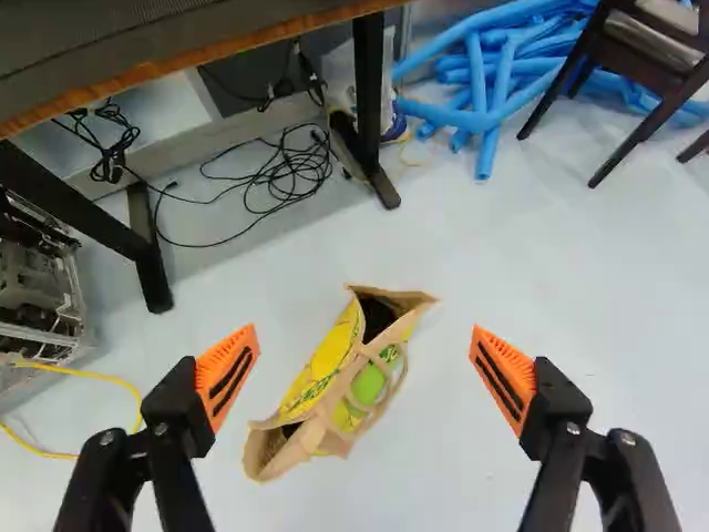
how far away is the spot at (437, 205) from the camera in this shot
A: 1999 millimetres
B: 1022 millimetres
-> B
How do the spot at (245, 395) and the spot at (408, 327) compare, which is closer to the camera?
A: the spot at (408, 327)
B: the spot at (245, 395)
-> A
How far off is the spot at (301, 509) from whoever took this picture?
A: 666 millimetres
B: 1118 millimetres
-> A
Of the spot at (568, 18) and the spot at (633, 218), which one is farther from the camera?
A: the spot at (568, 18)
B: the spot at (633, 218)
-> A
Camera-to-spot at (199, 405) range?
A: 115 millimetres
B: 202 millimetres
-> A
what's the real distance the spot at (437, 205) to the spot at (301, 509)
A: 249 millimetres
B: 122 millimetres
C: 1038 millimetres
D: 508 millimetres
-> C
